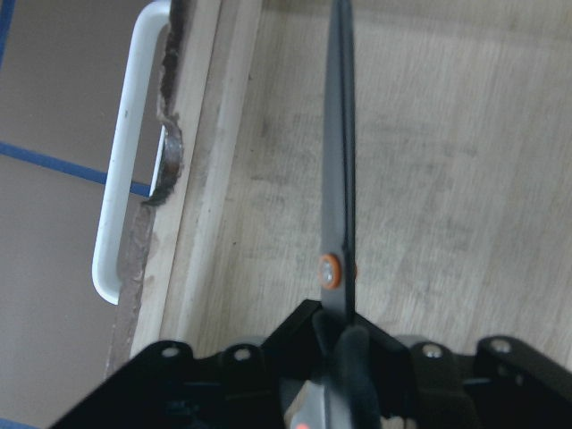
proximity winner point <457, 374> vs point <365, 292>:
Point <457, 374>
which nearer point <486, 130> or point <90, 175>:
Point <486, 130>
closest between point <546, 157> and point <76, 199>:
Point <546, 157>
